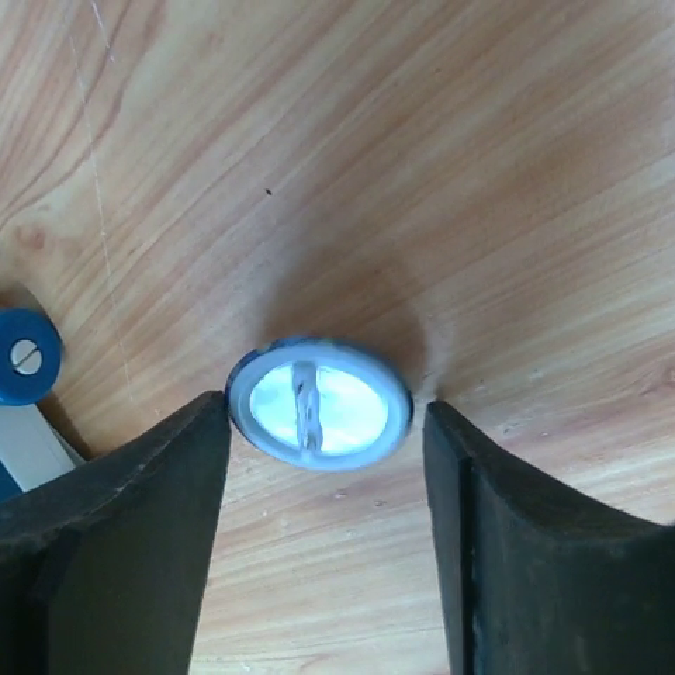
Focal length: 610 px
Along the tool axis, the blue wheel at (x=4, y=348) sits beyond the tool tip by 0.017m.
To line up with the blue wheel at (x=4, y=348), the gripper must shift left.
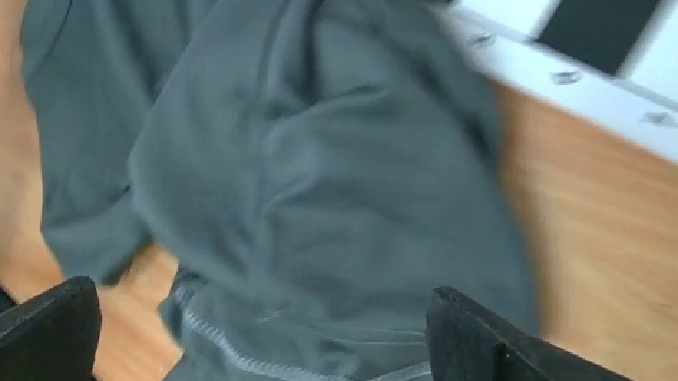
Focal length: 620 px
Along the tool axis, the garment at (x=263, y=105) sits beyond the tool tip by 0.126m.
